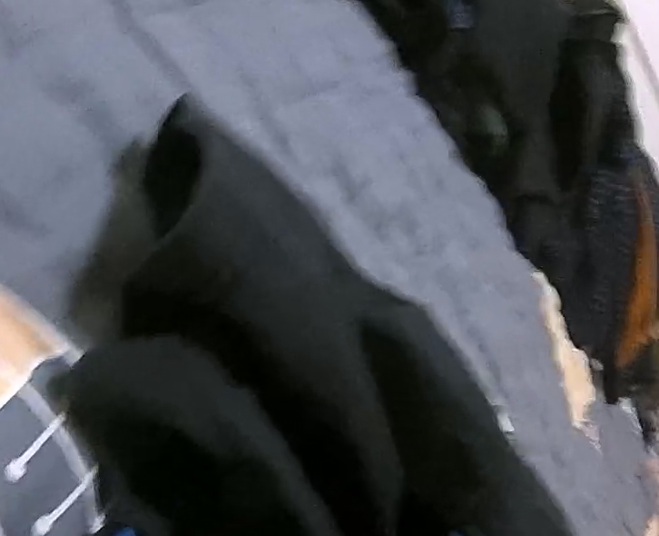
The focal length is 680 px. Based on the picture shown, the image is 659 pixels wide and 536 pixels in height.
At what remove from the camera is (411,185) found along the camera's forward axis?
435 millimetres

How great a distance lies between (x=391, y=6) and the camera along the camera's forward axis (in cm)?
51.7

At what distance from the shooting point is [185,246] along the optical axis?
0.153 m

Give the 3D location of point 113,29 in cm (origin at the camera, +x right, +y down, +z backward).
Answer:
(-7.4, -8.6, -21.8)

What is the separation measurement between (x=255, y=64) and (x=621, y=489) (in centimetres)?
79.2

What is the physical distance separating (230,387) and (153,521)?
39mm

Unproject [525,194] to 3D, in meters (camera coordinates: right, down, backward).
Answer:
(0.196, -0.077, -0.656)

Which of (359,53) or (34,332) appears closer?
(34,332)

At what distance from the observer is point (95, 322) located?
0.537ft

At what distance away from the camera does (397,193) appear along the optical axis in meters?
0.403

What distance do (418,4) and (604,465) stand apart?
0.591 meters

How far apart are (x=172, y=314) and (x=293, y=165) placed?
0.154 meters

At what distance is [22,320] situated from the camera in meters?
0.144

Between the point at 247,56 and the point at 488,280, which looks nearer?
the point at 247,56

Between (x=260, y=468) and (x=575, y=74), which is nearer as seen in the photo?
(x=260, y=468)

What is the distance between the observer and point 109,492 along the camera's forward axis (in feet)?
0.481

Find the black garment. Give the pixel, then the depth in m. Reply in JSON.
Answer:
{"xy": [266, 354], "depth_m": 0.158}

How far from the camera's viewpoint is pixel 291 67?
0.338m
